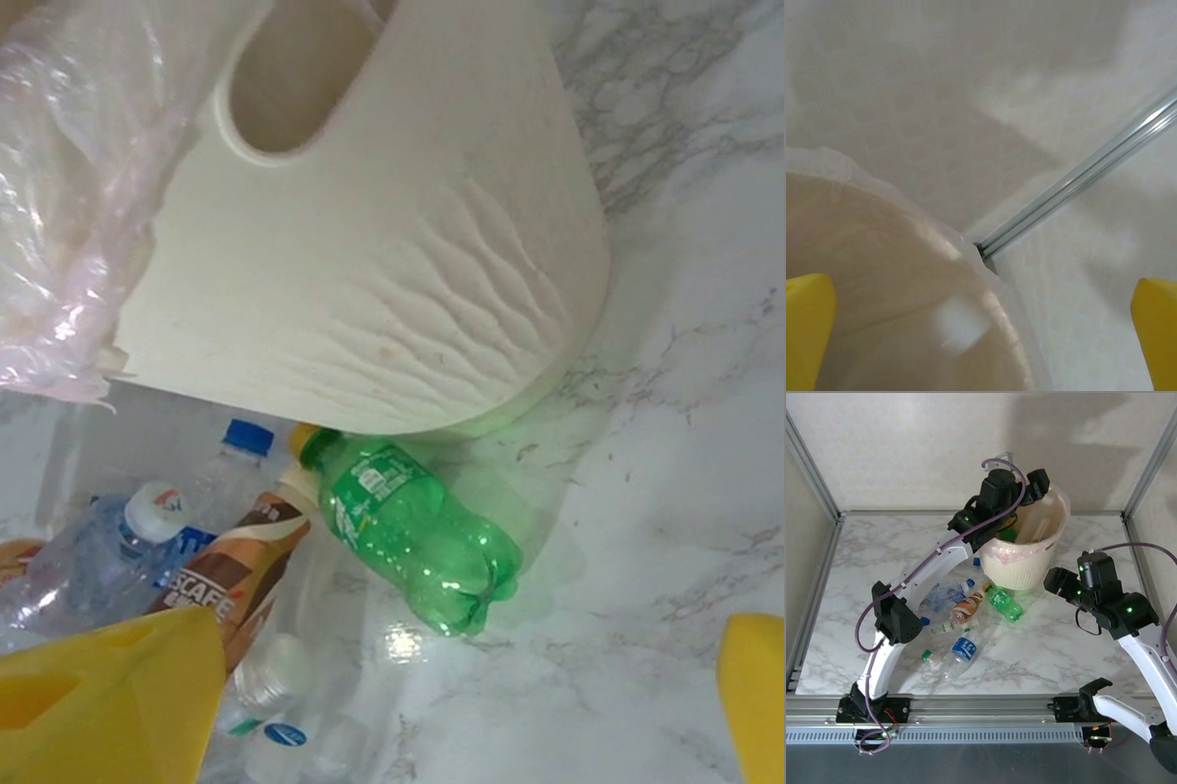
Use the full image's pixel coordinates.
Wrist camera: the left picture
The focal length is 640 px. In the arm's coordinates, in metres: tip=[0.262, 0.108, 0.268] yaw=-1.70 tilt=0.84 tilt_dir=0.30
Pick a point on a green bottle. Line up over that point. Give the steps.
Green bottle: pixel (410, 531)
Going straight down, the gripper lands at: (694, 618)
Offset right in the picture ≈ -0.127 m
Offset up in the picture ≈ 0.041 m
Picture right, in the arm's axes = (cos(yaw), sin(yaw)) = (cos(-1.70), sin(-1.70)) = (-0.129, -0.992)
Picture up, in the arm's axes = (-sin(yaw), cos(yaw)) = (0.992, -0.129)
Move = offset right · picture right + offset up · picture up = -0.127 · (-0.129, -0.992) + 0.041 · (0.992, -0.129) = (0.057, 0.121) m
New position = tip + move = (0.262, 0.108) + (0.057, 0.121) = (0.319, 0.229) m
Length of the move = √(0.057² + 0.121²) = 0.134 m
Lined up before the move (within 0.02 m)? 0.134 ≥ 0.02, so no
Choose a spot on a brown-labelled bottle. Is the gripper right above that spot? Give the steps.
Brown-labelled bottle: pixel (239, 564)
Going straight down, the gripper lands at: (694, 618)
Offset right in the picture ≈ -0.231 m
Offset up in the picture ≈ 0.026 m
Picture right, in the arm's axes = (cos(yaw), sin(yaw)) = (cos(-1.70), sin(-1.70)) = (-0.129, -0.992)
Picture up, in the arm's axes = (-sin(yaw), cos(yaw)) = (0.992, -0.129)
Move = offset right · picture right + offset up · picture up = -0.231 · (-0.129, -0.992) + 0.026 · (0.992, -0.129) = (0.056, 0.226) m
New position = tip + move = (0.262, 0.108) + (0.056, 0.226) = (0.318, 0.334) m
Length of the move = √(0.056² + 0.226²) = 0.233 m
Lined up (within 0.02 m)? 0.233 ≥ 0.02, so no
